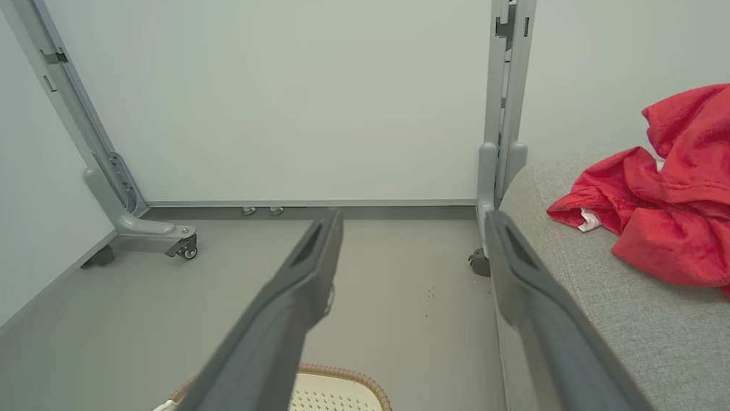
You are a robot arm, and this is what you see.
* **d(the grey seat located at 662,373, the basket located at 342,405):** 40 cm
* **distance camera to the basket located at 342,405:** 51 cm
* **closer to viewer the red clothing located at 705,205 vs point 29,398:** the red clothing located at 705,205
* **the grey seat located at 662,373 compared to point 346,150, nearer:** the grey seat located at 662,373
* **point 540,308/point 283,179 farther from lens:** point 283,179
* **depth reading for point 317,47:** 74 cm
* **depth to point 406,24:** 69 cm
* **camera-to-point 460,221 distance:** 93 cm
